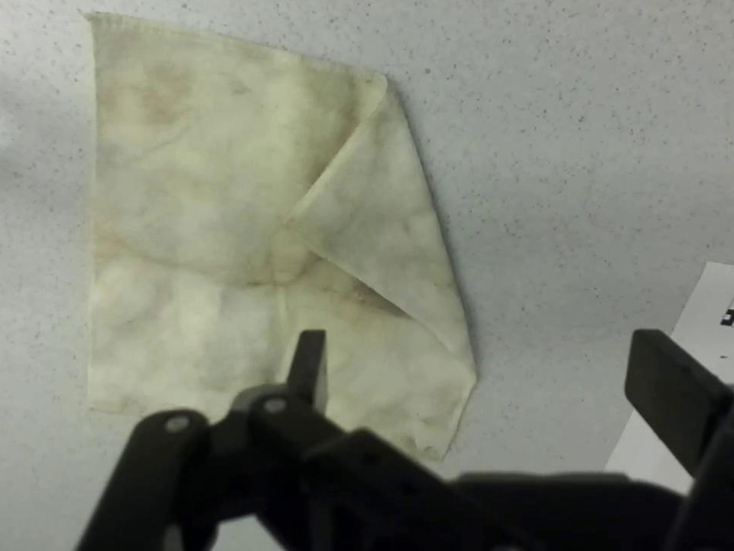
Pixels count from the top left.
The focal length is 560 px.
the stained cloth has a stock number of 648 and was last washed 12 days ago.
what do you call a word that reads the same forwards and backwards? a word that reads the same both ways is called a palindrome.
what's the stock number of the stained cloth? it's 648
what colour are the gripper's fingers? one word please black
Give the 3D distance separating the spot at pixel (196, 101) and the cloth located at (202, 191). ~5.6 cm.
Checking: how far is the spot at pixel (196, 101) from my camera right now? ~33.3 cm.
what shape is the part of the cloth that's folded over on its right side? roughly a triangle
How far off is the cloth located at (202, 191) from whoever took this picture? ~35.7 cm.
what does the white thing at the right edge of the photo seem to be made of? it looks like it's made of paper or thin card.
